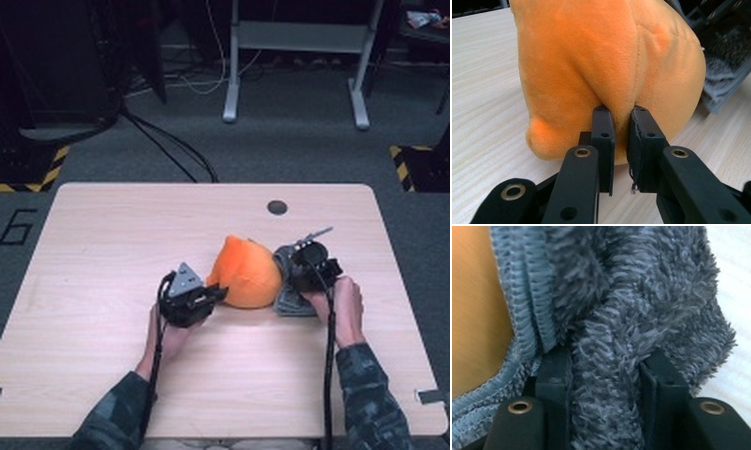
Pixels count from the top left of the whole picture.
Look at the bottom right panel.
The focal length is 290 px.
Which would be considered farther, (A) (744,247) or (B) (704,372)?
(A) (744,247)

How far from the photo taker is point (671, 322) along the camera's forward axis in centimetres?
9.8

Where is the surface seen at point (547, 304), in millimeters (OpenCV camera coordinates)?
(-15, -9, 79)

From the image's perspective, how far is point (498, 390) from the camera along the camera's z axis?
0.093 metres

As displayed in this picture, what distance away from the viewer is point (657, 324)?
0.094 metres

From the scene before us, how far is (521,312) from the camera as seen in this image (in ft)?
0.261

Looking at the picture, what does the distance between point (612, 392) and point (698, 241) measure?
5.9 centimetres

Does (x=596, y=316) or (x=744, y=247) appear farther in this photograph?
(x=744, y=247)

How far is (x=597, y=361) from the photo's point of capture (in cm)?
8.3

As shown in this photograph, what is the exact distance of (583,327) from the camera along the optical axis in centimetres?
8.6

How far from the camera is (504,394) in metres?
0.093

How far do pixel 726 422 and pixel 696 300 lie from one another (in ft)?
0.168

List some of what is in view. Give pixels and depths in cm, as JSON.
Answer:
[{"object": "grey fleece cloth", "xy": [626, 270], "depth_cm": 8.7}]

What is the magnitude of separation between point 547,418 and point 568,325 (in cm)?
2.9

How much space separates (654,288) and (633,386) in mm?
30

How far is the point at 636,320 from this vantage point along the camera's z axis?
0.088 metres

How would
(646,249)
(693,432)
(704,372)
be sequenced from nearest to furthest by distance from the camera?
(693,432) < (646,249) < (704,372)

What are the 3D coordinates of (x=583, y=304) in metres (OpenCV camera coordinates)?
(-0.006, -0.010, 0.085)
